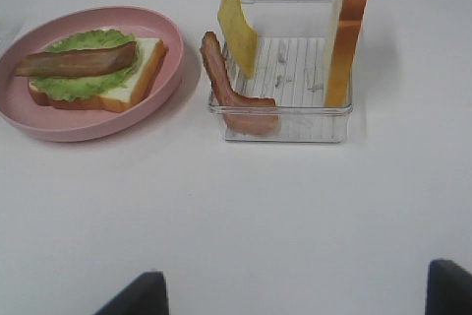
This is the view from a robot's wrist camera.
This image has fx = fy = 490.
If the sandwich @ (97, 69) swapped spots with whatever lies at the centre of the frame, would the centre item head right or left?
1: right 2: left
2
Suppose the robot wants the plate @ (47, 123) dead centre in its view. Should it rotate the camera left or right?
1: right 2: left
2
Suppose the right side of the image were blacked out. Would the sandwich be hidden?
1: no 2: yes
1
